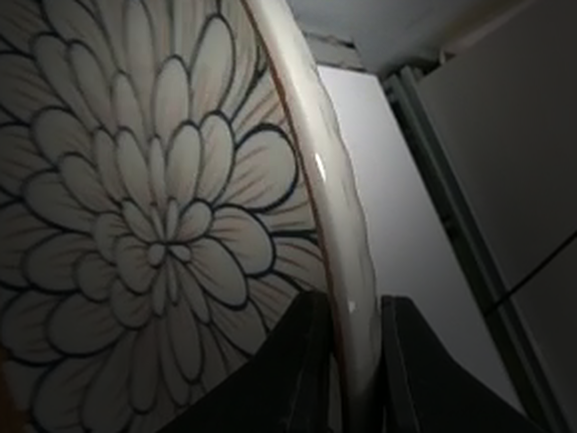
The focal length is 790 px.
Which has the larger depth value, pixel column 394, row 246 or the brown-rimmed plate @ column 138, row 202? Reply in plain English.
Of pixel column 394, row 246 and the brown-rimmed plate @ column 138, row 202, the one sitting further away is pixel column 394, row 246.

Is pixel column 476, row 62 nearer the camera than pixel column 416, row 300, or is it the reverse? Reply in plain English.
Between pixel column 416, row 300 and pixel column 476, row 62, the nearer to the camera turns out to be pixel column 416, row 300.

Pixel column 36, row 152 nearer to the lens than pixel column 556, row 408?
yes

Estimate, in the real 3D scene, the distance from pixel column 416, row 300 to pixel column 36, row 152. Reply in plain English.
Between pixel column 416, row 300 and pixel column 36, row 152, the distance is 17.1 inches.

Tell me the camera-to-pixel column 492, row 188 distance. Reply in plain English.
The camera is separated from pixel column 492, row 188 by 34.8 inches.

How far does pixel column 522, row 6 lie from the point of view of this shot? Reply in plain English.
The camera sees pixel column 522, row 6 at a depth of 33.4 inches.

